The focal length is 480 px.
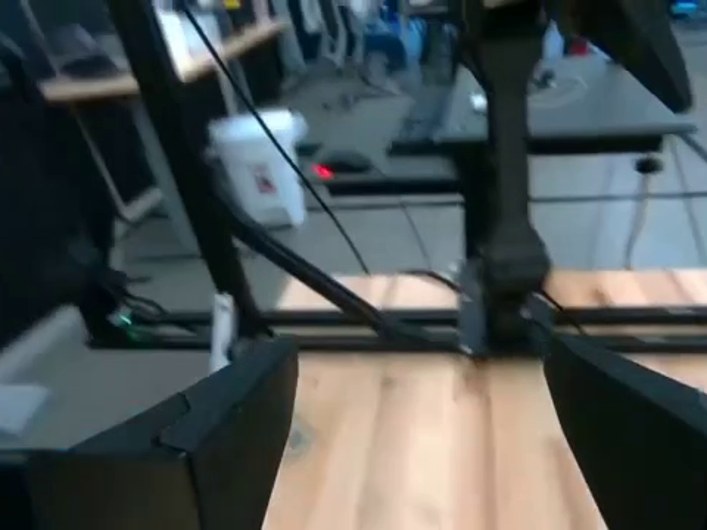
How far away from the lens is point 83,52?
7.033ft

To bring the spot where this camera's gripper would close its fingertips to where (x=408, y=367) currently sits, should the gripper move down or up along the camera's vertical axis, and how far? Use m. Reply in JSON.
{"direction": "down", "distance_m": 0.117}

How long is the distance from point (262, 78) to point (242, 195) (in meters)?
1.449

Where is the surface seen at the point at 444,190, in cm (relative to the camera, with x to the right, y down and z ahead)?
(19.0, -15.5, 98.8)

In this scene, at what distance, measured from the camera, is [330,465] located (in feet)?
1.742

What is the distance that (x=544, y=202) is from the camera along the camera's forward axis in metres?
2.579

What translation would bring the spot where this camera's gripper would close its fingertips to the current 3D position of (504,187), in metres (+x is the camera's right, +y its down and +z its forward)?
(0.150, -0.105, 0.409)

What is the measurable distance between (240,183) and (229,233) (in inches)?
84.07

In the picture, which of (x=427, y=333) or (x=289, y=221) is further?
(x=289, y=221)

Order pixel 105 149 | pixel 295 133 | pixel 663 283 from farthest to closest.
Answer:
1. pixel 105 149
2. pixel 295 133
3. pixel 663 283

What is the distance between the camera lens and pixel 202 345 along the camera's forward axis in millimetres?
720

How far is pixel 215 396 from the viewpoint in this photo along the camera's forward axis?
0.241ft

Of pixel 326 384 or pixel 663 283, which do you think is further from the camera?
pixel 663 283

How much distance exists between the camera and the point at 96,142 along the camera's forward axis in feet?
8.796

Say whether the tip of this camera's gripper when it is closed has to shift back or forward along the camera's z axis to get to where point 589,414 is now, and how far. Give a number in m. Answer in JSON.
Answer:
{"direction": "back", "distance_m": 0.023}

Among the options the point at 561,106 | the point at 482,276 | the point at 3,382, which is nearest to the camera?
the point at 482,276

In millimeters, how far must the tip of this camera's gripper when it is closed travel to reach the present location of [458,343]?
542

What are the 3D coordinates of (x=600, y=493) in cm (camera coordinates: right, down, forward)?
(4.5, 4.2, 8.3)

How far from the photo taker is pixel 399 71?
382.1 cm

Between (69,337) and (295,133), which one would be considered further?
(295,133)

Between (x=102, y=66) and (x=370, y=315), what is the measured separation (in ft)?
6.804

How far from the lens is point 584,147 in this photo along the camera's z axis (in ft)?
2.843

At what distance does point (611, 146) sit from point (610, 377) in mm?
922

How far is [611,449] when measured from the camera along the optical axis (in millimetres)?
79

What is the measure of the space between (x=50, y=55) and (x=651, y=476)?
2781mm

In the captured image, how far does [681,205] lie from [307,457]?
2.537 metres

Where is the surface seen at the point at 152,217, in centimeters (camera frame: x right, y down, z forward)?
(-125.2, -29.9, 305.3)
